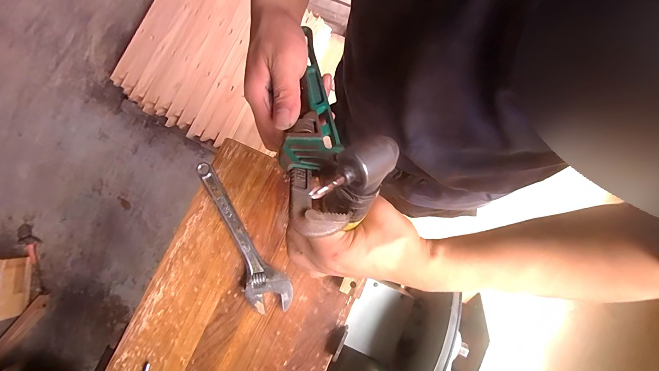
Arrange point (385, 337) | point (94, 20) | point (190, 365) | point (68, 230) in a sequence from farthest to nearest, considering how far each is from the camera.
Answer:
point (94, 20), point (68, 230), point (385, 337), point (190, 365)

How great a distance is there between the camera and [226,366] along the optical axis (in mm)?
466

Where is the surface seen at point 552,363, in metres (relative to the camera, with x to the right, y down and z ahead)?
(0.936, 0.745, 1.216)

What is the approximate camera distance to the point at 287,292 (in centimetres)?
46.8

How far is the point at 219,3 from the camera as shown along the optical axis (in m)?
1.23

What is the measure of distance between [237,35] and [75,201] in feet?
3.51

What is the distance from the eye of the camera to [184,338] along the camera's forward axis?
1.558ft

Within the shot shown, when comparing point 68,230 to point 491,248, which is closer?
point 491,248

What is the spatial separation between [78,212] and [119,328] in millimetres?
562

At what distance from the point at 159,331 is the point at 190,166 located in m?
1.10

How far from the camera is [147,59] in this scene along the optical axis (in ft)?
3.97

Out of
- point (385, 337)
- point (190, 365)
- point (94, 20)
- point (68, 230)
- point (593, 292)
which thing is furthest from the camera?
point (94, 20)

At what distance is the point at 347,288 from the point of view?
0.46 metres

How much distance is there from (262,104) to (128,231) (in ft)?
4.59

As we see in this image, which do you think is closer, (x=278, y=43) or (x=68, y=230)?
(x=278, y=43)

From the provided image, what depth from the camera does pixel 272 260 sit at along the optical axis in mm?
493

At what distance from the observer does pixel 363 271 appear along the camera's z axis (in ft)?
0.87

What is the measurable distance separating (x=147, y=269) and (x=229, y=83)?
0.89 meters

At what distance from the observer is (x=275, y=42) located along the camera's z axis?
10.10 inches

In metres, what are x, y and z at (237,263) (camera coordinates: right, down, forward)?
(-0.156, 0.133, 0.495)

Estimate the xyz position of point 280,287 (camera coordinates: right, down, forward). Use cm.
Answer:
(-7.9, 16.4, 46.7)

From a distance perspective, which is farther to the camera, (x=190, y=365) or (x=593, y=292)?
(x=190, y=365)

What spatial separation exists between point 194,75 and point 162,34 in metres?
0.23
